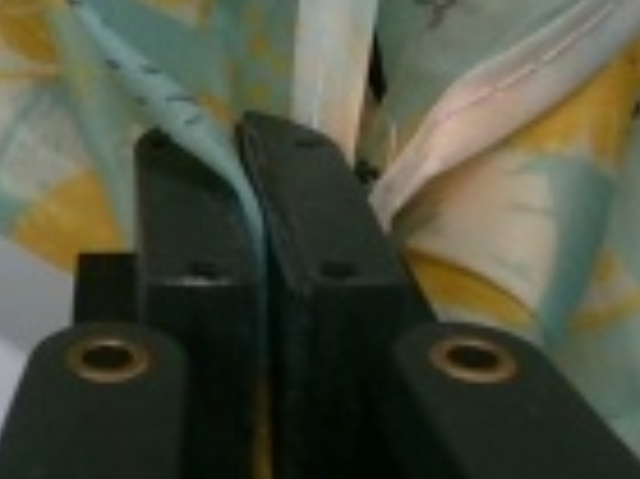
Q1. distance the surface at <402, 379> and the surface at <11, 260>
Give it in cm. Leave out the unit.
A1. 9.8

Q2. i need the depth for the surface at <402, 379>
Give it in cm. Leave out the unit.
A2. 7.2

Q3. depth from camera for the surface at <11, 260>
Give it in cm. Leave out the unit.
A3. 15.4

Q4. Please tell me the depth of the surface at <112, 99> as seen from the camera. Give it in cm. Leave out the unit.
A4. 10.7

